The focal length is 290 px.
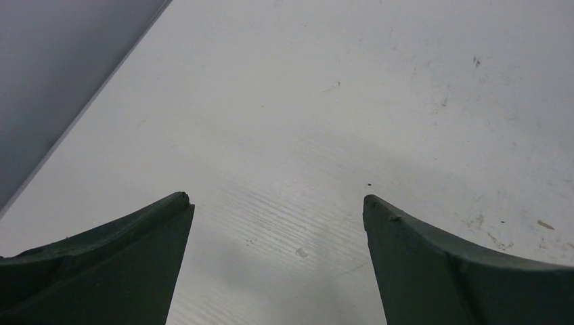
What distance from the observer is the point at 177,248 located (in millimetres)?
130

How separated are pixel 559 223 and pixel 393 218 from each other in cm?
21.8

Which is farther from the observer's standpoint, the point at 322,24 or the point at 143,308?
the point at 322,24

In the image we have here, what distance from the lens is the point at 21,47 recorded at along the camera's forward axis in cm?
23.5

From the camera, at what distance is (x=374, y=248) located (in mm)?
130

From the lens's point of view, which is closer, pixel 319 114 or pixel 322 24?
pixel 319 114

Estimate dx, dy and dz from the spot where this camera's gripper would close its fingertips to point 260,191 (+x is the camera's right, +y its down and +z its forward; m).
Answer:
(-0.015, 0.004, 0.090)

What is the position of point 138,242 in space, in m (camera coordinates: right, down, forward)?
(-0.049, 0.025, 0.097)

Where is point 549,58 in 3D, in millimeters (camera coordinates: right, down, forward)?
(254, -103, 279)

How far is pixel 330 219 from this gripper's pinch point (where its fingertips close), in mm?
95

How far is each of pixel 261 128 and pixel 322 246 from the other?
111 millimetres

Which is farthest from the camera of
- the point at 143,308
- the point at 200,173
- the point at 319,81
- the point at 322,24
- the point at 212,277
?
the point at 322,24

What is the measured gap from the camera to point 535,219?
0.230m

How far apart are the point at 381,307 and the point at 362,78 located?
19.5 centimetres

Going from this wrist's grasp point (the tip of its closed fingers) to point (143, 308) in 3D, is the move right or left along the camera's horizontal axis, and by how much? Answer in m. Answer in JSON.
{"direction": "left", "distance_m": 0.044}

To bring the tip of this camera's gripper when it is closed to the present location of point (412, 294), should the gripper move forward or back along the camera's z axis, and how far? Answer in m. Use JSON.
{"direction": "back", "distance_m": 0.060}

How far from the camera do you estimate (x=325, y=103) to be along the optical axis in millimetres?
265

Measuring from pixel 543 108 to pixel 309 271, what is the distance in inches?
10.07

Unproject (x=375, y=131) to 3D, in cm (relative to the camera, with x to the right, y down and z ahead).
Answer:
(7.9, -3.1, 25.6)

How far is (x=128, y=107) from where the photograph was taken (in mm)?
265

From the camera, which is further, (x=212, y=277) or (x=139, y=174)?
(x=139, y=174)

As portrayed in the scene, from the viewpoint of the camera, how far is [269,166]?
0.808ft

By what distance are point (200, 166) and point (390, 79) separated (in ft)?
0.626

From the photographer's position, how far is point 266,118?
0.261 metres

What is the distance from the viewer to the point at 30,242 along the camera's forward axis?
0.228 m

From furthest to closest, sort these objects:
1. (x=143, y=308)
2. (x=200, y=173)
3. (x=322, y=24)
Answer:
1. (x=322, y=24)
2. (x=200, y=173)
3. (x=143, y=308)

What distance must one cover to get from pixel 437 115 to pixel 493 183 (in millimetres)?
73
